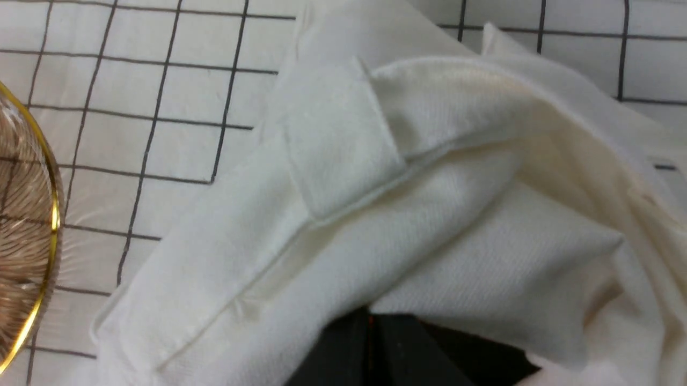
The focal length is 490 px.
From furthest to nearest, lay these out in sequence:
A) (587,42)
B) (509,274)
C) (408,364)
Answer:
1. (587,42)
2. (509,274)
3. (408,364)

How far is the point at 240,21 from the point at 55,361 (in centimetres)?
24.7

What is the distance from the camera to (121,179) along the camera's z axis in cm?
31.7

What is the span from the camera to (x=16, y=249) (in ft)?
1.06

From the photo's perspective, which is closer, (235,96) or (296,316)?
(296,316)

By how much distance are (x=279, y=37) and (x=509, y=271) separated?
0.843 ft

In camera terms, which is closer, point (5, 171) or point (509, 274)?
point (509, 274)

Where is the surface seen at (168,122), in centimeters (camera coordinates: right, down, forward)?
(-12.1, -5.2, 31.9)

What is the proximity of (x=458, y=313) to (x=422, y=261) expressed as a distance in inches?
0.54

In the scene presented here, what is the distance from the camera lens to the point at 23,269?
0.32 m

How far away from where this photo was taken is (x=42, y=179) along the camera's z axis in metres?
0.32

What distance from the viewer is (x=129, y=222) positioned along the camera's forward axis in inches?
12.28

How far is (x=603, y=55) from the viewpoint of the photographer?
0.963ft

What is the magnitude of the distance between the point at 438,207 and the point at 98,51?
315 mm

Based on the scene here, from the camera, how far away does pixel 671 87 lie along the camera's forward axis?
28.6 centimetres

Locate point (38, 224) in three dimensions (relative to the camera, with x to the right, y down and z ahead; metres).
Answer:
(-0.206, 0.015, 0.321)

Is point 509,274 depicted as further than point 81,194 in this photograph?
No

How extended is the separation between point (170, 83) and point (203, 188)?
0.247ft

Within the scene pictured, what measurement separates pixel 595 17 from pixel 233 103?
23.1 centimetres

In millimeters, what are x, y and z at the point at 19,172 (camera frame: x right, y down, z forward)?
(-225, -20, 328)

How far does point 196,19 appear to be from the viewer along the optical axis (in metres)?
0.33

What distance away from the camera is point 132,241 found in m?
0.31

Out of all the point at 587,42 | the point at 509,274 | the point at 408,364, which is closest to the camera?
the point at 408,364
